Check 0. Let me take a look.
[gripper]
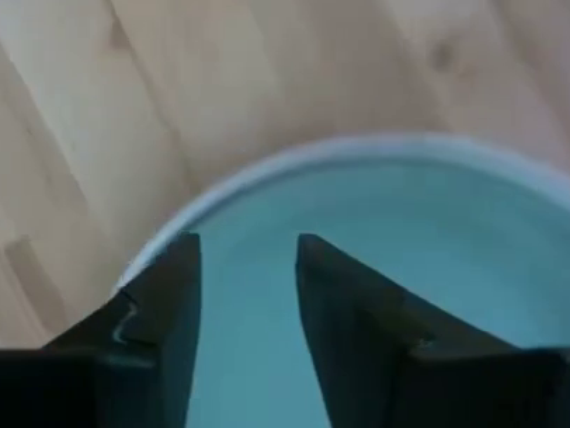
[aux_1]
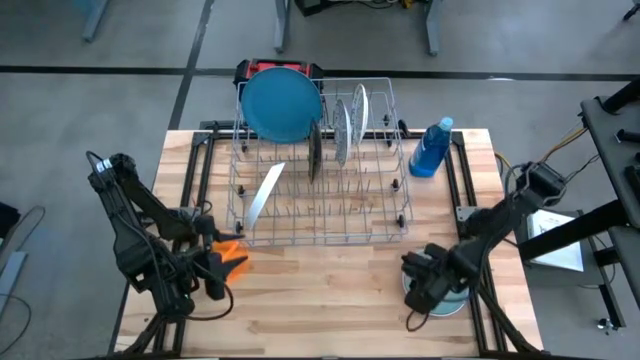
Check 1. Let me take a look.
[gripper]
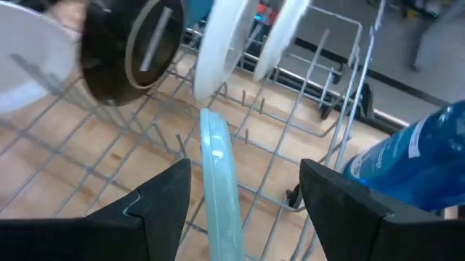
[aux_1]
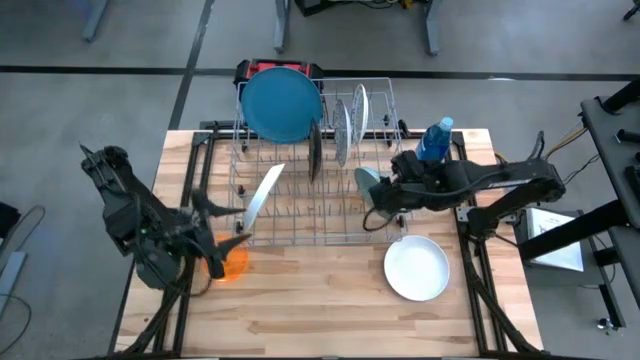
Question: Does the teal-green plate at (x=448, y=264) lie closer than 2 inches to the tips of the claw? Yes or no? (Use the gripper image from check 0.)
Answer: No

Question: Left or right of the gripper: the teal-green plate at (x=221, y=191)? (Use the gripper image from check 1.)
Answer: Left

